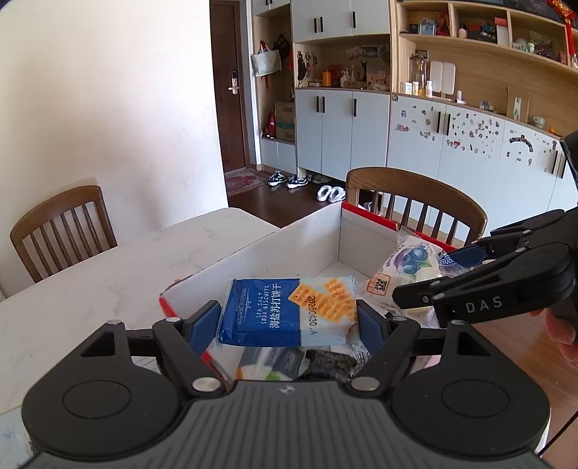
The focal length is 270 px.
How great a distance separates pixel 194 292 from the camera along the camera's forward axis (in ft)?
0.83

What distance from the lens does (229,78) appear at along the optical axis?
8.394 ft

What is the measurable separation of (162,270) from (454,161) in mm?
1720

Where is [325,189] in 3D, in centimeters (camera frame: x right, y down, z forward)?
(35.1, -45.8, 239.5)

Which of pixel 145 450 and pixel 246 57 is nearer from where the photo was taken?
pixel 145 450

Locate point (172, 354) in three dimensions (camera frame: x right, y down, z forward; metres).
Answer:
(-0.034, 0.035, 0.072)

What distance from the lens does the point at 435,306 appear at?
0.13 m

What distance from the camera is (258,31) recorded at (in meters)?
2.28

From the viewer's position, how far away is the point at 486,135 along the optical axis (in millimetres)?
1186

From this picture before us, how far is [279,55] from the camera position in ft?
7.91

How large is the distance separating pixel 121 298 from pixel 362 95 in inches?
78.42

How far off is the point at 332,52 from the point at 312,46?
196mm

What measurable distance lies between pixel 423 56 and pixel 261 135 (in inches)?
75.87

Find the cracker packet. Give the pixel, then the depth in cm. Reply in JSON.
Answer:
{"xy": [289, 311], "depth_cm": 13.5}

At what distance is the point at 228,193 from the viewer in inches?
102.73

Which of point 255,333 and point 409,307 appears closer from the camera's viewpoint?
point 255,333

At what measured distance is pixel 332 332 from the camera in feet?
0.41

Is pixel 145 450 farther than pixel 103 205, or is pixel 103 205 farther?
pixel 103 205
